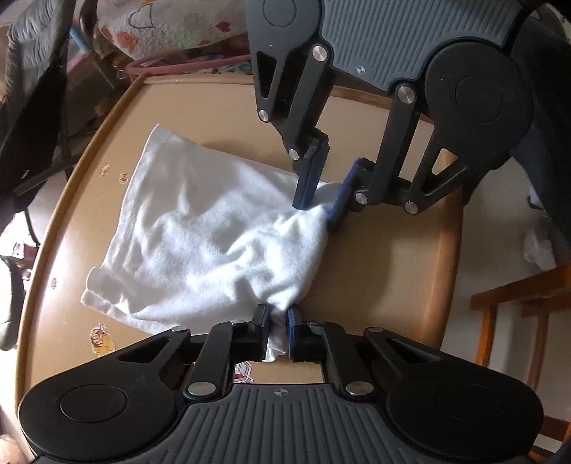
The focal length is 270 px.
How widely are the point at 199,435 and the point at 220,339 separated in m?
0.048

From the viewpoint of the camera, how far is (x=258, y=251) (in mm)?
152

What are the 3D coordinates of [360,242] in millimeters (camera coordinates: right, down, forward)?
(50, -4, 167)

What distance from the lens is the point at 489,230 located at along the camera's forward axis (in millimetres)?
617

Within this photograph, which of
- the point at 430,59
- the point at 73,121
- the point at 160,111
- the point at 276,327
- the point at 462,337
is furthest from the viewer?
the point at 73,121

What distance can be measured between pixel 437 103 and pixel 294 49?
0.053 meters

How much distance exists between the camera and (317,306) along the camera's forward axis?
15.8 cm

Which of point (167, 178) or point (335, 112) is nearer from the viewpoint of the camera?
point (167, 178)

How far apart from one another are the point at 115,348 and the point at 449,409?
21.3 centimetres

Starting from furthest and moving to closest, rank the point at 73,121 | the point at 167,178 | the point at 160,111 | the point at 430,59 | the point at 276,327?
the point at 73,121 > the point at 160,111 > the point at 167,178 > the point at 276,327 > the point at 430,59

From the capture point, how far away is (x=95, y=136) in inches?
9.08

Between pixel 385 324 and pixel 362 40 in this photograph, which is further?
pixel 385 324

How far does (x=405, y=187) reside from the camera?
0.315 feet

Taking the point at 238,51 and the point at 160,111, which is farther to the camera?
the point at 238,51

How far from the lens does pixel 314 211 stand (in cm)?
15.3

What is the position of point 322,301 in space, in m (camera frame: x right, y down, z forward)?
(0.025, 0.033, 0.159)

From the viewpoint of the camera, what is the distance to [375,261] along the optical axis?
16.2cm

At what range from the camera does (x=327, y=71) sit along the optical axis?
7.8 cm

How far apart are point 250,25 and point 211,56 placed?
849mm

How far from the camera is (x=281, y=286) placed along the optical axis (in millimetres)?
144

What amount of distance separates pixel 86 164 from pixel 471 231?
0.855m

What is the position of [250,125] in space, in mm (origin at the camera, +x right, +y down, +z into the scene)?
(-27, -103, 208)

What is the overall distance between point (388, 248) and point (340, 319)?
0.179 ft
